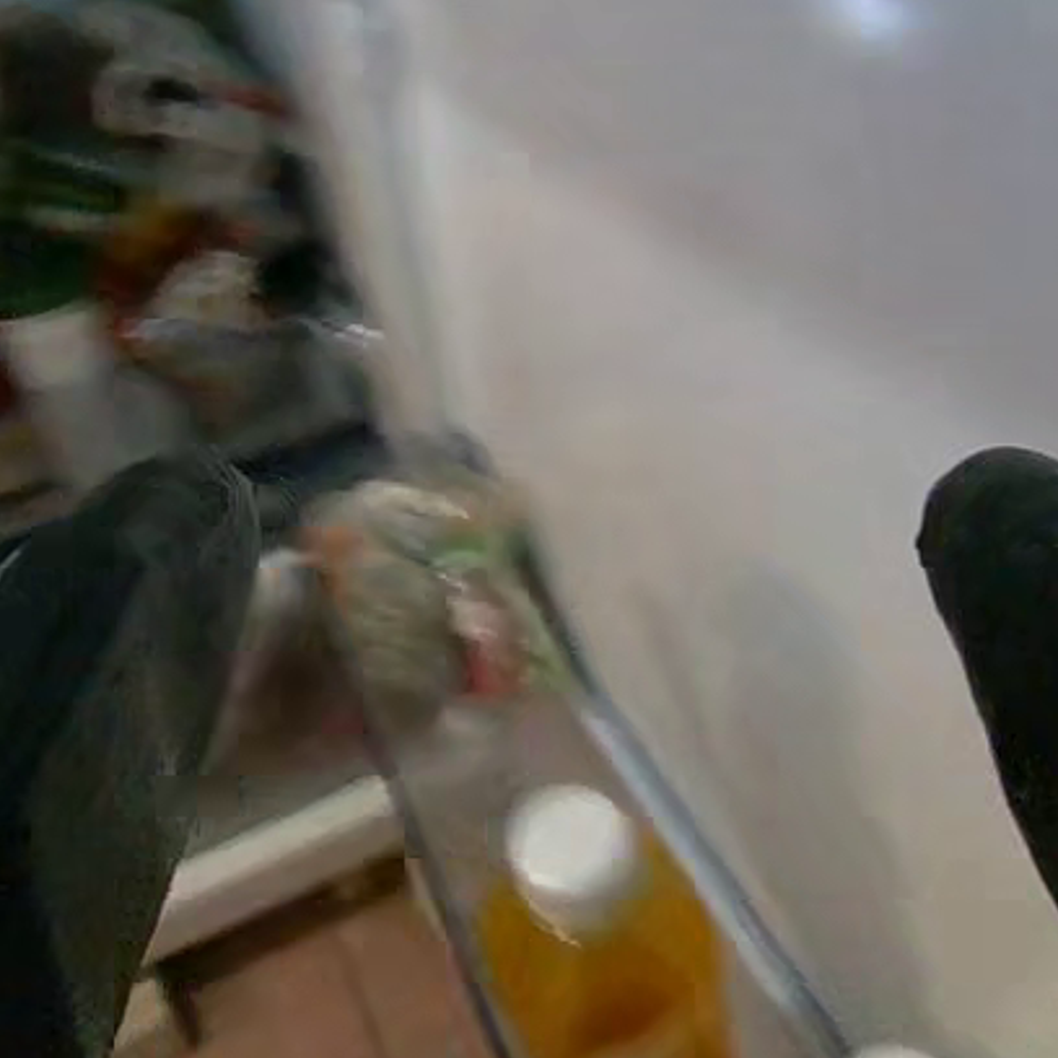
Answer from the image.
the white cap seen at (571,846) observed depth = 10.1 inches.
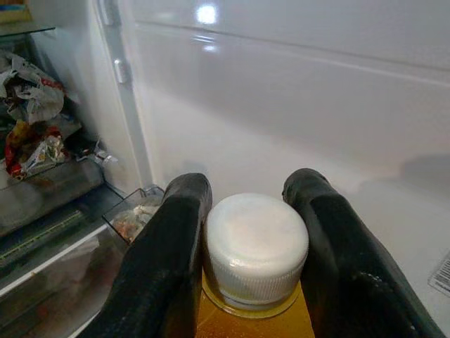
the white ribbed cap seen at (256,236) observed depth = 2.7 inches.
